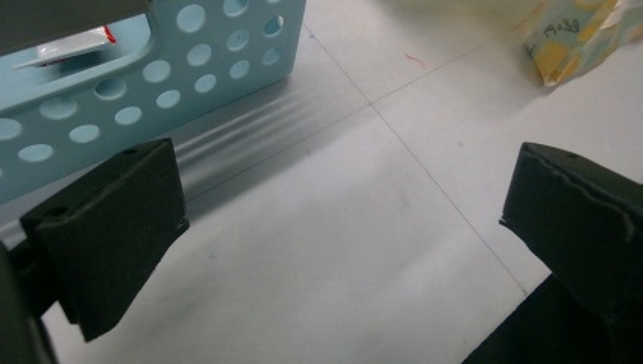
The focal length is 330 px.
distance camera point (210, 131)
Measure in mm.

143

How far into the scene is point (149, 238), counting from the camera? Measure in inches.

2.9

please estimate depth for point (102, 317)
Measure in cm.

6.1

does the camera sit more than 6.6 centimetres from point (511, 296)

yes

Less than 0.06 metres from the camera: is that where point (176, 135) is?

no

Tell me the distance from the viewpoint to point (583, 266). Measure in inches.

2.5

